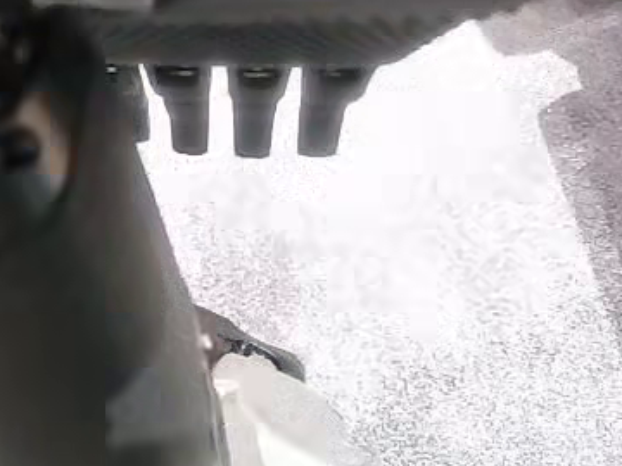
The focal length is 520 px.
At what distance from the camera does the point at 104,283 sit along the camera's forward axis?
6.9cm

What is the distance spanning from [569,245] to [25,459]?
645 mm

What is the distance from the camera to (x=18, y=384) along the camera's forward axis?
0.223 ft

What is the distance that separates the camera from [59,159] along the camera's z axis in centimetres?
5.7

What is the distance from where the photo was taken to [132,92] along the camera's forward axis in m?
0.109

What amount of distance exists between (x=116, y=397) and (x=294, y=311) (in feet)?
1.689

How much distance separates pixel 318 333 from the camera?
59.1cm

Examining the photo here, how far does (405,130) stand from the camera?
62.5cm

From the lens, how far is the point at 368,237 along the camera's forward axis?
607mm

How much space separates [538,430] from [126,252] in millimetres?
632

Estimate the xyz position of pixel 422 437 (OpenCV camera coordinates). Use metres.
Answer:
(0.111, 0.212, 0.599)

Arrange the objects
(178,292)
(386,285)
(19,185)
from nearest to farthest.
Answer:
(19,185) < (178,292) < (386,285)

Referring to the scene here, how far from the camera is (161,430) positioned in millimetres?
88

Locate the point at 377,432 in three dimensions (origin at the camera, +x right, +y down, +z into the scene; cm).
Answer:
(6.5, 20.9, 59.4)

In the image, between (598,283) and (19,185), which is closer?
(19,185)

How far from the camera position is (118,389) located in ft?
0.254

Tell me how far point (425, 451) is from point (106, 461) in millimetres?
568

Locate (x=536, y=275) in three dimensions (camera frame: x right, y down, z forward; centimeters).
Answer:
(23.8, 4.3, 62.7)

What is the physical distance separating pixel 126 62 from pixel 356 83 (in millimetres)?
54

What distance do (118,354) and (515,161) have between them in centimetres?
62.9

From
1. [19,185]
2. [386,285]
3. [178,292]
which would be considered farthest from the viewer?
[386,285]

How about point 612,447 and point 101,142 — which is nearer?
point 101,142

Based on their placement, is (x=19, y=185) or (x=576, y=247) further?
(x=576, y=247)
